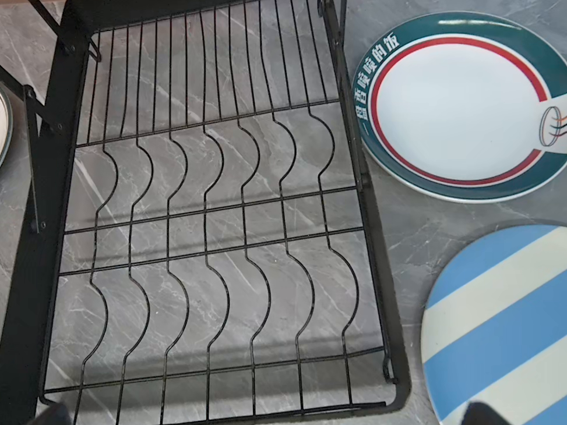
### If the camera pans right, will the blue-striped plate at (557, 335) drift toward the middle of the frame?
Yes

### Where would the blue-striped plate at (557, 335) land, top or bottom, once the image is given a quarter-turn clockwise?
Bottom

